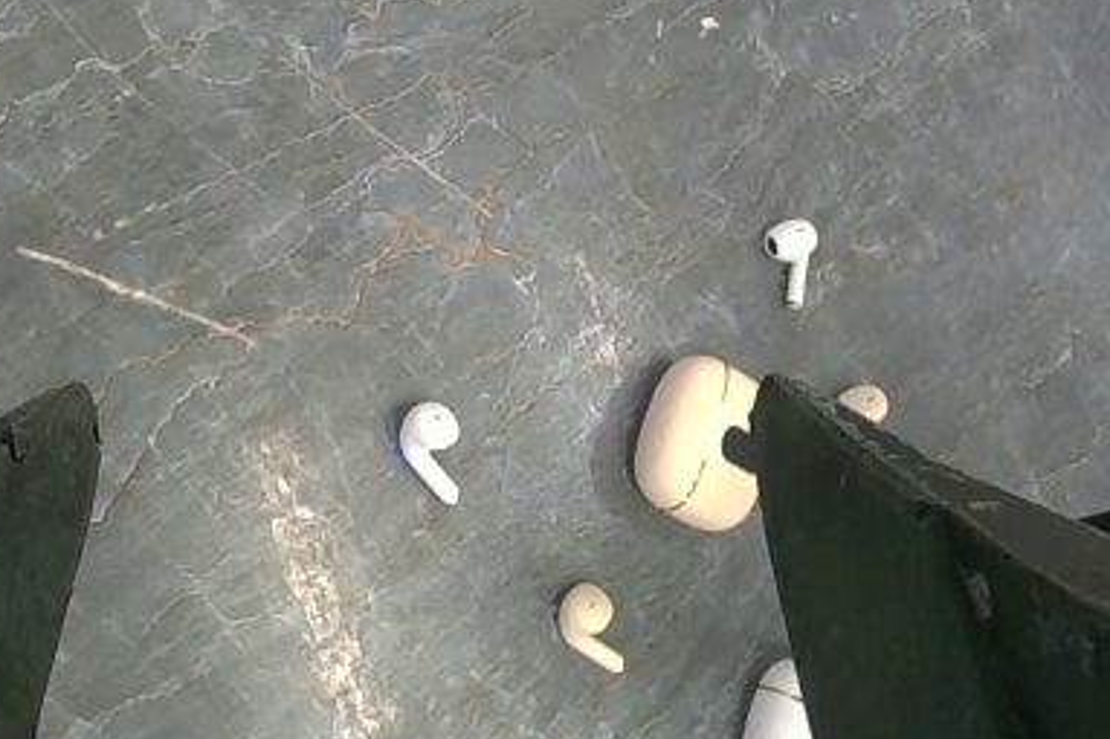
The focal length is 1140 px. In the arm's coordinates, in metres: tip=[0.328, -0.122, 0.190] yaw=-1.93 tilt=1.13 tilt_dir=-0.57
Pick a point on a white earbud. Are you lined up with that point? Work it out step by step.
White earbud: at (427, 444)
Going straight down, the gripper lands at: (165, 460)
Offset right in the picture ≈ 0.075 m
Offset up in the picture ≈ 0.005 m
Picture right, in the arm's axes = (cos(yaw), sin(yaw)) = (cos(-1.93), sin(-1.93)) = (-0.352, -0.936)
Picture up, in the arm's axes = (-sin(yaw), cos(yaw)) = (0.936, -0.352)
Move = offset right × picture right + offset up × picture up = 0.075 × (-0.352, -0.936) + 0.005 × (0.936, -0.352) = (-0.022, -0.072) m
Goal = tip + move = (0.328, -0.122) + (-0.022, -0.072) = (0.306, -0.194) m
Length of the move = √((-0.022)² + (-0.072)²) = 0.075 m
Lined up (within 0.02 m)? 0.075 ≥ 0.02, so no
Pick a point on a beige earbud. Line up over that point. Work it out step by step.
Beige earbud: at (586, 621)
Going straight down, the gripper lands at: (165, 460)
Offset right in the picture ≈ 0.128 m
Offset up in the picture ≈ -0.047 m
Picture right, in the arm's axes = (cos(yaw), sin(yaw)) = (cos(-1.93), sin(-1.93)) = (-0.352, -0.936)
Picture up, in the arm's axes = (-sin(yaw), cos(yaw)) = (0.936, -0.352)
Move = offset right × picture right + offset up × picture up = 0.128 × (-0.352, -0.936) + (-0.047) × (0.936, -0.352) = (-0.089, -0.103) m
Goal = tip + move = (0.328, -0.122) + (-0.089, -0.103) = (0.239, -0.225) m
Length of the move = √((-0.089)² + (-0.103)²) = 0.136 m
Lined up already (within 0.02 m)? 0.136 ≥ 0.02, so no
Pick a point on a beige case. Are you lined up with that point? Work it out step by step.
Beige case: at (697, 439)
Going straight down, the gripper lands at: (165, 460)
Offset right in the picture ≈ 0.163 m
Offset up in the picture ≈ 0.008 m
Picture right, in the arm's axes = (cos(yaw), sin(yaw)) = (cos(-1.93), sin(-1.93)) = (-0.352, -0.936)
Picture up, in the arm's axes = (-sin(yaw), cos(yaw)) = (0.936, -0.352)
Move = offset right × picture right + offset up × picture up = 0.163 × (-0.352, -0.936) + 0.008 × (0.936, -0.352) = (-0.050, -0.155) m
Goal = tip + move = (0.328, -0.122) + (-0.050, -0.155) = (0.278, -0.277) m
Length of the move = √((-0.050)² + (-0.155)²) = 0.163 m
Lined up (within 0.02 m)? 0.163 ≥ 0.02, so no
